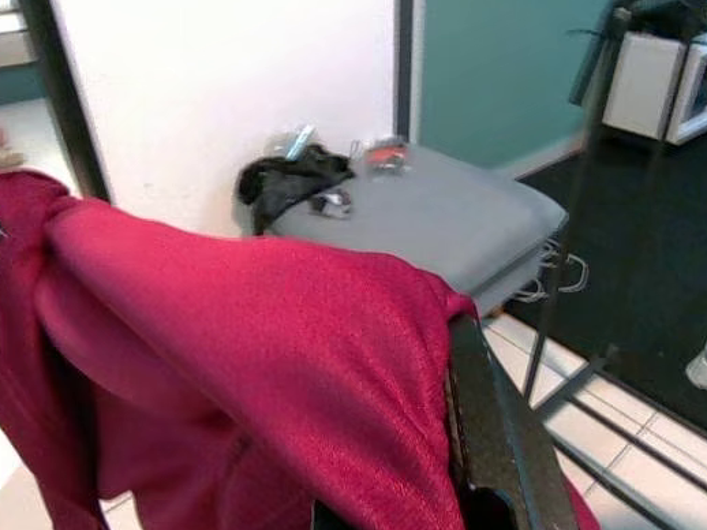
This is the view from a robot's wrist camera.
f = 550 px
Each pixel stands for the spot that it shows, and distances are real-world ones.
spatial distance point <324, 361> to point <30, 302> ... 0.164 meters
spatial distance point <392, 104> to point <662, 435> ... 1.011 meters
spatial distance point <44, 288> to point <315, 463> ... 0.167 meters
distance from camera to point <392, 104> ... 1.483 meters
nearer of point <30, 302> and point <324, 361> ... Point <324, 361>
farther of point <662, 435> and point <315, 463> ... Point <662, 435>
